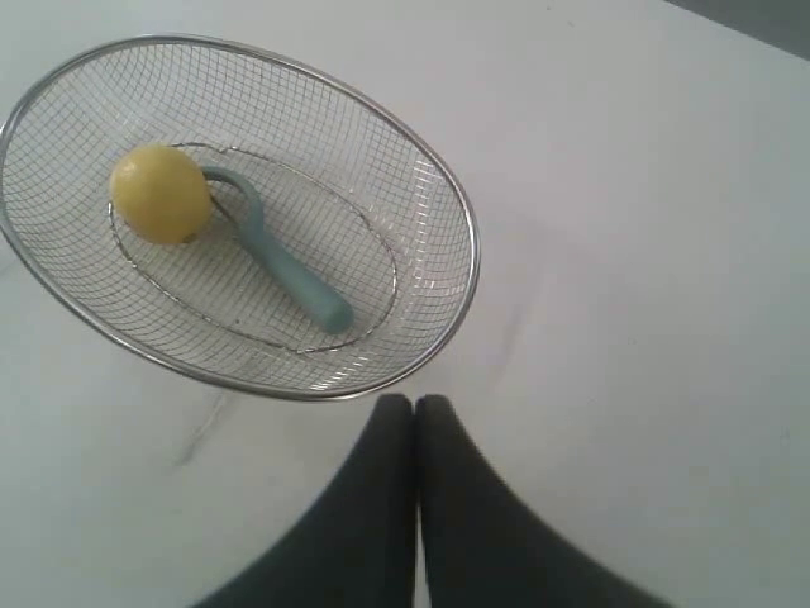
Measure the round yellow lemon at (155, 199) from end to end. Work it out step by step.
Physical size ≈ 5.7 cm
Edge pixels: (129, 226), (193, 162)
Size in pixels = √((193 − 129)² + (226 − 162)²) = 91 px
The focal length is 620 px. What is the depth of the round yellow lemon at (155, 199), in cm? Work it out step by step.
Depth = focal length × physical size ÷ size in pixels = 620 × 5.7 ÷ 91 = 38.8 cm
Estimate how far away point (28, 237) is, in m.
0.383
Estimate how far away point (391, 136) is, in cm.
42.7
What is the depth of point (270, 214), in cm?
45.3
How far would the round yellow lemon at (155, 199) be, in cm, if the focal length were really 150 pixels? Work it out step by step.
Depth = focal length × physical size ÷ size in pixels = 150 × 5.7 ÷ 91 = 9.4 cm
